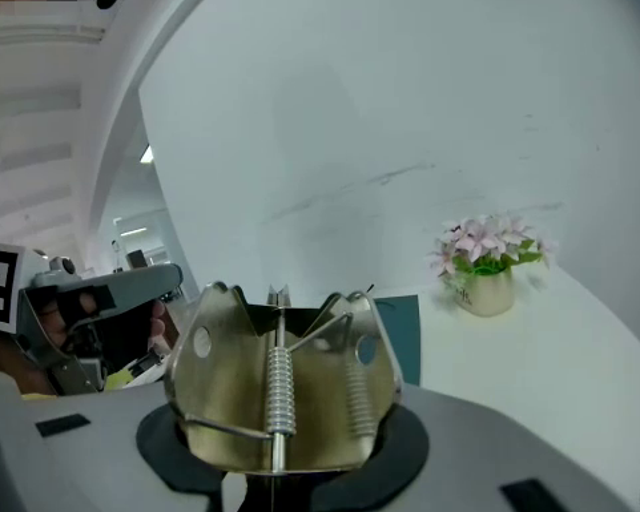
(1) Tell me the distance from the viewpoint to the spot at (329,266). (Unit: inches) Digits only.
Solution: 24.1
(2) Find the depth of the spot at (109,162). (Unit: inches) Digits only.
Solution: 46.8
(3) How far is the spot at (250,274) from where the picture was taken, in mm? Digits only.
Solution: 763
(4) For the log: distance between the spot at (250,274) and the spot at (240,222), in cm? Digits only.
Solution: 21.1
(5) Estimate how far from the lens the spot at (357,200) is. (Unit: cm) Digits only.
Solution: 52.2
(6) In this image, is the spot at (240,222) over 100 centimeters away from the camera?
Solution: No.
